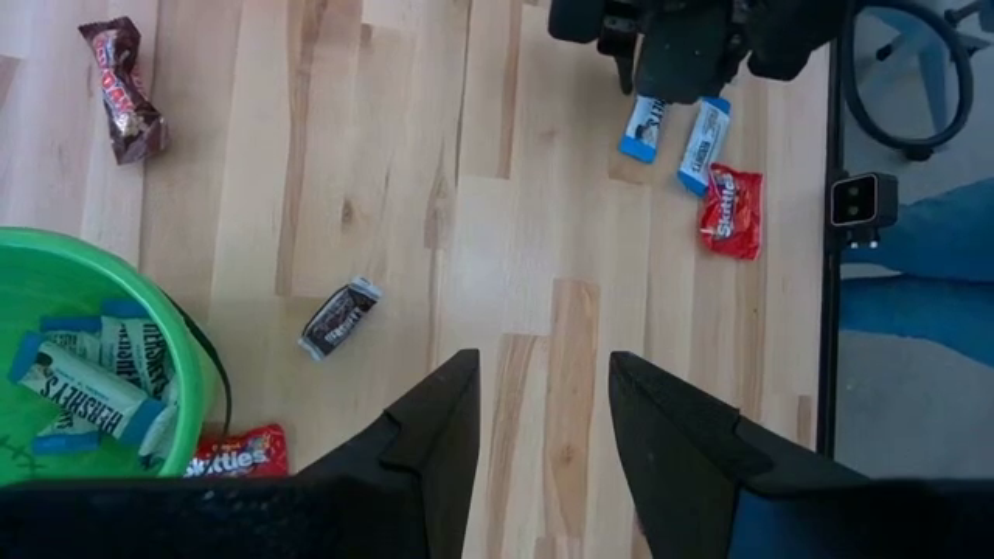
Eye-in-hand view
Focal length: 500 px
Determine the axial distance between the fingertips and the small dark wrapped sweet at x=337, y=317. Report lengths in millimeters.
Still 244 millimeters.
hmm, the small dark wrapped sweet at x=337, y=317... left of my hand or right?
I'd say left.
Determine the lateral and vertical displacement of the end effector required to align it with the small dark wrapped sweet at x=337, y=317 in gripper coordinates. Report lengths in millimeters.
Move the gripper 132 millimeters left and 95 millimeters down.
